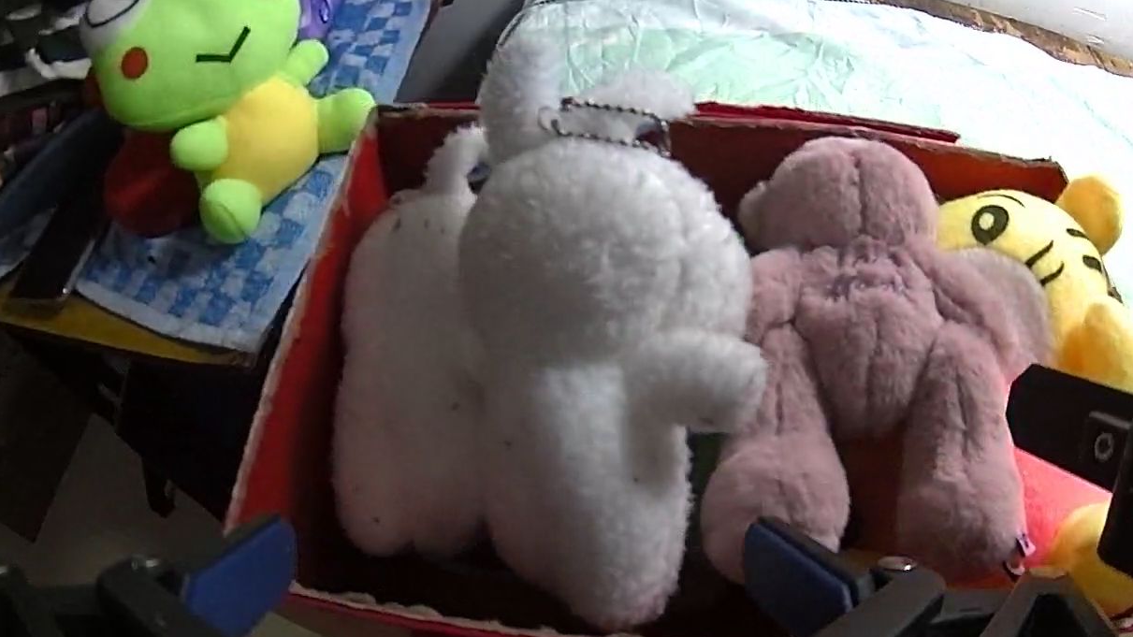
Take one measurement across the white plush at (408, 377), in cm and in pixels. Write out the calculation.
Real span ~ 12.1 cm
Edges: (407, 547), (410, 192)
Span in the image = sqrt((410 - 407)**2 + (547 - 192)**2) = 355 px
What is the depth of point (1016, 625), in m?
0.068
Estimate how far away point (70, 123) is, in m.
0.477
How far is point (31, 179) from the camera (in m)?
0.454
